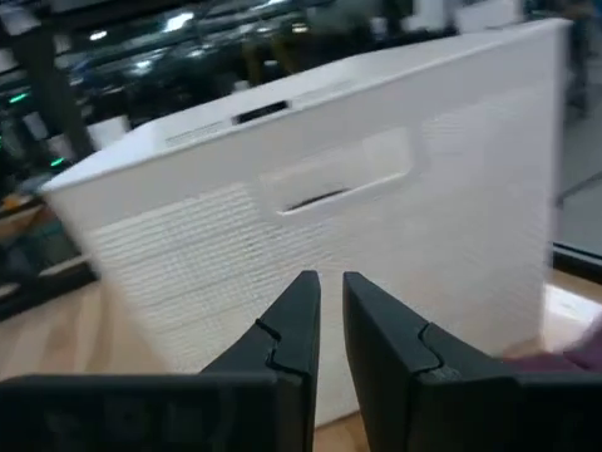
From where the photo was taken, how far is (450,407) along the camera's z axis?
0.167ft

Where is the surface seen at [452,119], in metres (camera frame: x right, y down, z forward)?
(0.080, -0.056, 0.214)

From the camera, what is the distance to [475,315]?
0.279m

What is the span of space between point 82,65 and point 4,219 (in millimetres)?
2949

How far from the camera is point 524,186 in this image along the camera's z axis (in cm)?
24.4

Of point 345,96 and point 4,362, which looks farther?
point 4,362

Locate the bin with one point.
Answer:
[315,188]

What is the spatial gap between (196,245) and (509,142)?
7.17 inches

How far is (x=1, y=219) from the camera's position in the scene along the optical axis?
5.115 feet

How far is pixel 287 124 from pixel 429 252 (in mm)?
118

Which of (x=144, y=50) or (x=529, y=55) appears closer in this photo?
(x=529, y=55)

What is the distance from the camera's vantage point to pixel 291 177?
0.214 m

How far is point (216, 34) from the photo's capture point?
13.371ft

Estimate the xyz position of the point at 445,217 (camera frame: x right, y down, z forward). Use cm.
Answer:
(8.5, -0.5, 23.9)

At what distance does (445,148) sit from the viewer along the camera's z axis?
0.723 feet

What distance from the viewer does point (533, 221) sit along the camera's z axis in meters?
0.257

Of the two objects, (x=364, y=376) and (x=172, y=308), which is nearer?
(x=364, y=376)

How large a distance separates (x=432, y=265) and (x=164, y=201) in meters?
0.160
